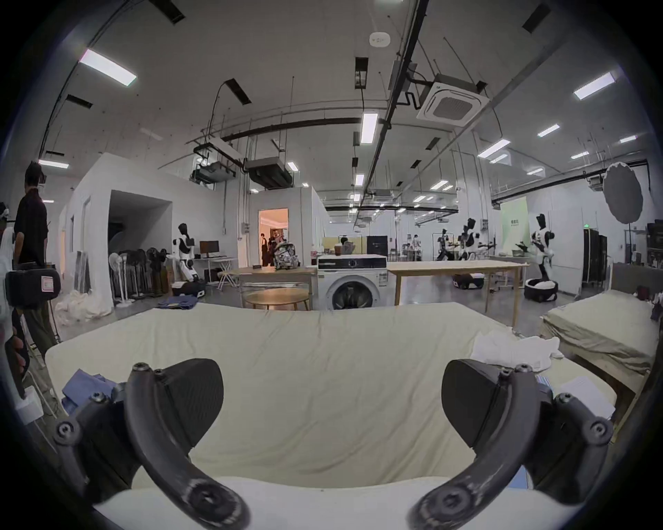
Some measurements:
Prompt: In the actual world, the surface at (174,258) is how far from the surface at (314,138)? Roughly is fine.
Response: 21 ft

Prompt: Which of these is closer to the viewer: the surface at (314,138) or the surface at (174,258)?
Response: the surface at (174,258)

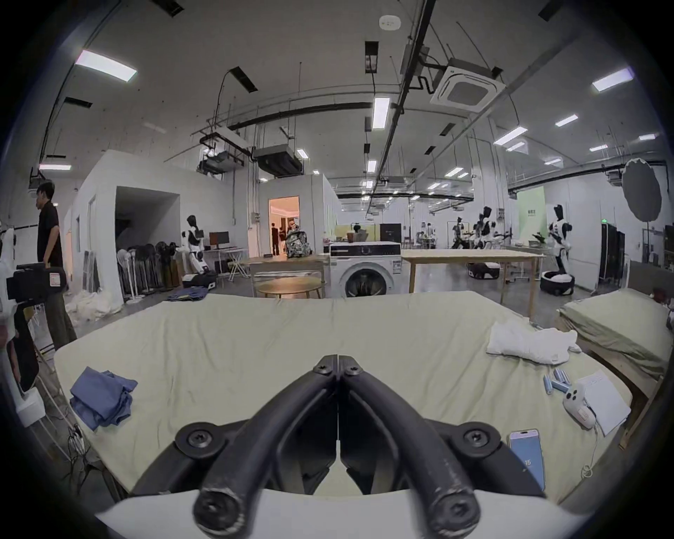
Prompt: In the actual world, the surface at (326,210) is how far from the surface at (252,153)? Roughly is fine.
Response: 11 ft

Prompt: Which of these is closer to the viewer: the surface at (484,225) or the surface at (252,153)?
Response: the surface at (484,225)

